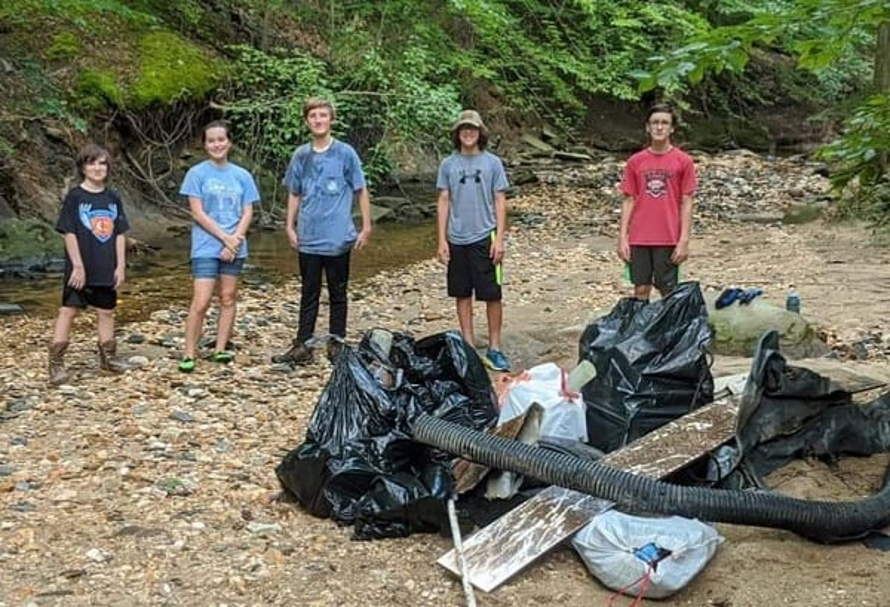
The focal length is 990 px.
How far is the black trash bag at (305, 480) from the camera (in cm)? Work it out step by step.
Edges: (310, 443), (311, 514)
True size ≈ 29.4 cm
Size in the image = √((311 - 310)² + (514 - 443)²) = 71 px
Distance = focal length × true size / size in the image = 990 × 29.4 / 71 = 409.9 cm
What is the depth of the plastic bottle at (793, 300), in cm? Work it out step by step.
Edges: (794, 287), (793, 312)
True size ≈ 17.1 cm
Size in the image = √((794 - 793)² + (312 - 287)²) = 25 px
Distance = focal length × true size / size in the image = 990 × 17.1 / 25 = 677.2 cm
